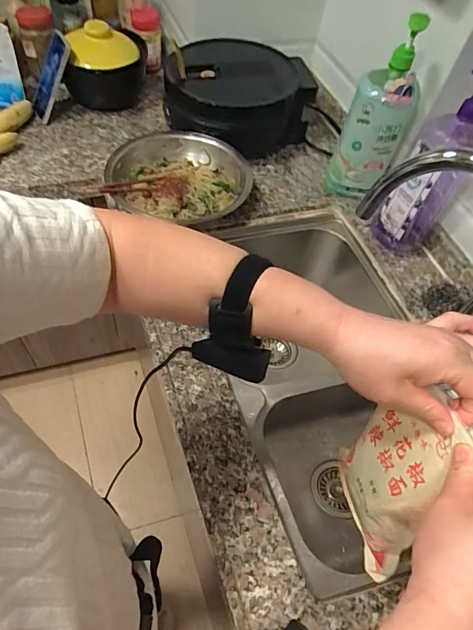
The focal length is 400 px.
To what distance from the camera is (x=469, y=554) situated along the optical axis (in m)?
0.222

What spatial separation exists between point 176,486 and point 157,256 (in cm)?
110.1

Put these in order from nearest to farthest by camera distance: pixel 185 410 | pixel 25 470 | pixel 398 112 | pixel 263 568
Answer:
1. pixel 25 470
2. pixel 263 568
3. pixel 185 410
4. pixel 398 112

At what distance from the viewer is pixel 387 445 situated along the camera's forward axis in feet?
1.209

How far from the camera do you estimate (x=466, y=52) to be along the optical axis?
83.9cm

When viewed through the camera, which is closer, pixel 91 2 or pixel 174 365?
pixel 174 365

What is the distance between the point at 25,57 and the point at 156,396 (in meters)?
0.990

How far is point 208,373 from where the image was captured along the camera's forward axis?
0.629 meters

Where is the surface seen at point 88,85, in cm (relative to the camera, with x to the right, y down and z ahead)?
(-37.2, -54.4, 106.4)

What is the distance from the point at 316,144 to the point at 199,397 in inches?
30.06

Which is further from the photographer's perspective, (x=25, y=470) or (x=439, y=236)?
(x=439, y=236)

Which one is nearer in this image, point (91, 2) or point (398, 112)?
point (398, 112)

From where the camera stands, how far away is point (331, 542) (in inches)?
26.52

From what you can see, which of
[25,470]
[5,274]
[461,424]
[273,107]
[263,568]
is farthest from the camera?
[273,107]

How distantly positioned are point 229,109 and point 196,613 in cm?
130.5

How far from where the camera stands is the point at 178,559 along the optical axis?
1.125 metres

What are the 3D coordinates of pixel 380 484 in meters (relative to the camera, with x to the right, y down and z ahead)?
(0.131, 0.159, 0.361)

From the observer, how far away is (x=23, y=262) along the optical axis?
0.820 ft

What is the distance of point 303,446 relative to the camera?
76.4 cm

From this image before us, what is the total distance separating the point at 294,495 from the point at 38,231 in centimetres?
63.7

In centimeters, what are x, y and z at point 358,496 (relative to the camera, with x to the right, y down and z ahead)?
(11.8, 18.1, 38.0)

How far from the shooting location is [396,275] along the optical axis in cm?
88.2

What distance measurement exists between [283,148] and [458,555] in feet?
3.173
